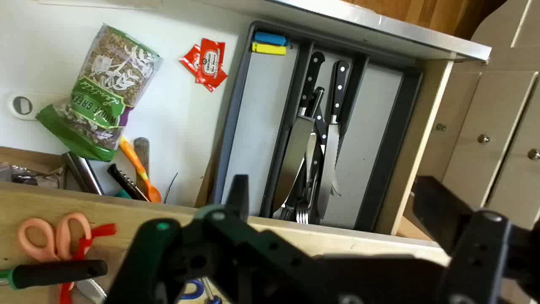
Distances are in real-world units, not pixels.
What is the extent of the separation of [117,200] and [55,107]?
22.8 centimetres

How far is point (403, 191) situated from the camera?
60.4 centimetres

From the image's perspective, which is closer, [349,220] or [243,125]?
[243,125]

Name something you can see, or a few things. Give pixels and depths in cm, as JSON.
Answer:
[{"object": "drawer", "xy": [185, 131], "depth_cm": 57.7}, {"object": "packet", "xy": [101, 95], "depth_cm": 49.5}]

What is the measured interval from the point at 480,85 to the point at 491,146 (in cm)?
24.8

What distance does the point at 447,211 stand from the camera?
0.13m

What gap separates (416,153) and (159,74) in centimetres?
49.2

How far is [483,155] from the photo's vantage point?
43.12 inches

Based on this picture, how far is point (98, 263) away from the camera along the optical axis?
0.39 meters

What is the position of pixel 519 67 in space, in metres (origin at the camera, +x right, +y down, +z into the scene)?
(0.821, -0.282, 1.032)

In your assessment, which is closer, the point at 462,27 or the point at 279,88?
the point at 279,88

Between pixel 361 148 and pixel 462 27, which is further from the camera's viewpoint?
pixel 462 27

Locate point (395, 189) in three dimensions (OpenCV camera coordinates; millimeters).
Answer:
(246, 75, 621)

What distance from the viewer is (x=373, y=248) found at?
504 mm

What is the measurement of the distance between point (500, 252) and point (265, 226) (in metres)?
0.39

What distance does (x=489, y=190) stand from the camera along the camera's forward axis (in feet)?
3.46

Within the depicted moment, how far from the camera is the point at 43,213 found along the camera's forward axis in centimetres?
39.5

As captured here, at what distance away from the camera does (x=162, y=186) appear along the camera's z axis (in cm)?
60.1
